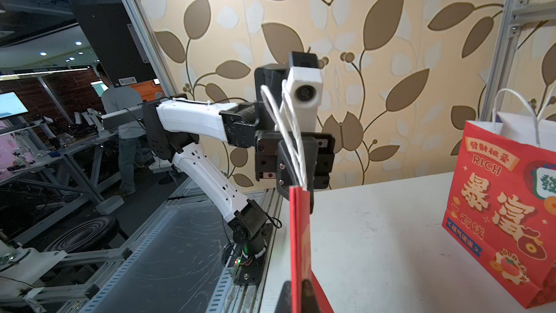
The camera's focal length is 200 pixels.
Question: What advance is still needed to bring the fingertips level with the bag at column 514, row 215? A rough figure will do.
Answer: Around 9 inches.

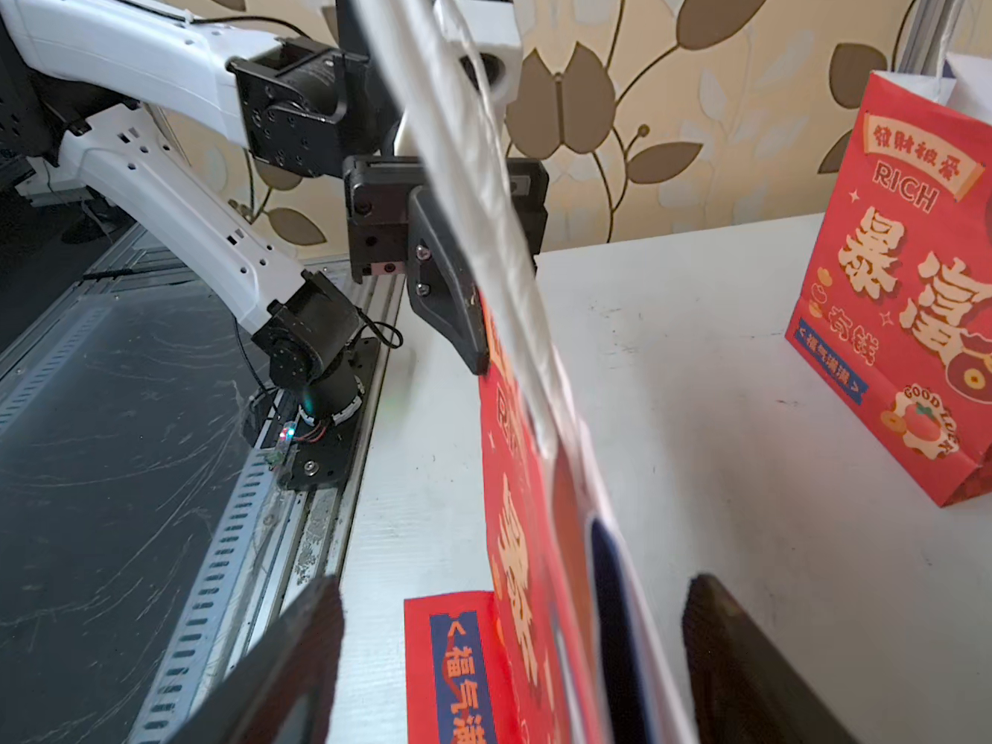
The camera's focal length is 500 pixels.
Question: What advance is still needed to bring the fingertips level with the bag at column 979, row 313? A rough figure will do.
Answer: Around 10 inches.

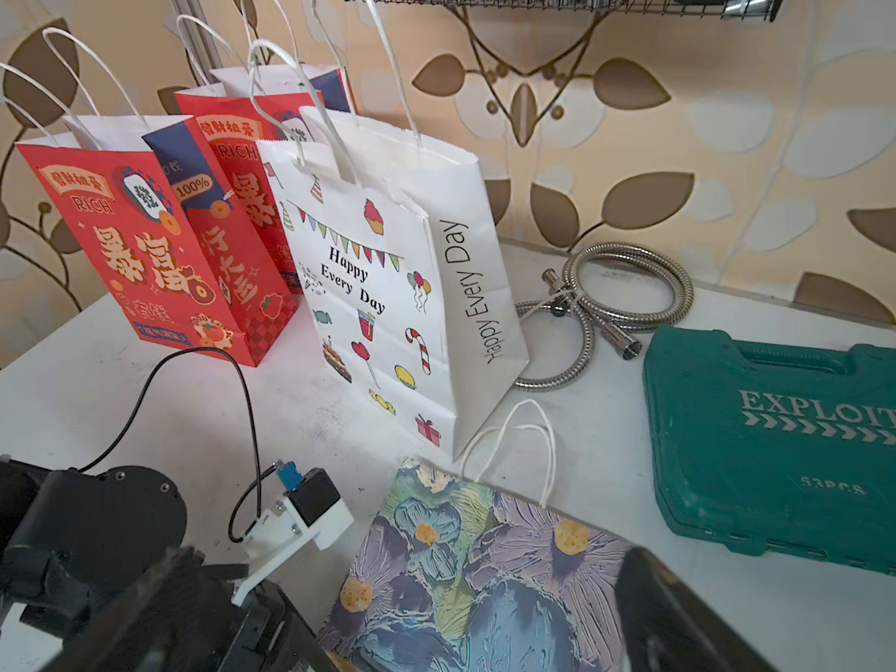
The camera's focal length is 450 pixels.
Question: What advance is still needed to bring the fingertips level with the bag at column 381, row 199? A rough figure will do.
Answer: Around 8 inches.

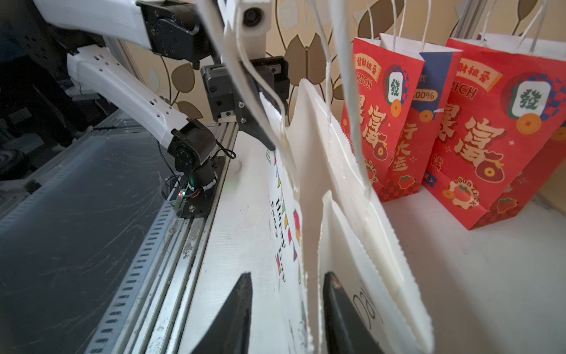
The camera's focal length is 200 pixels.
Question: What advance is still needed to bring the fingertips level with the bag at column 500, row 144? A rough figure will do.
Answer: Around 9 inches.

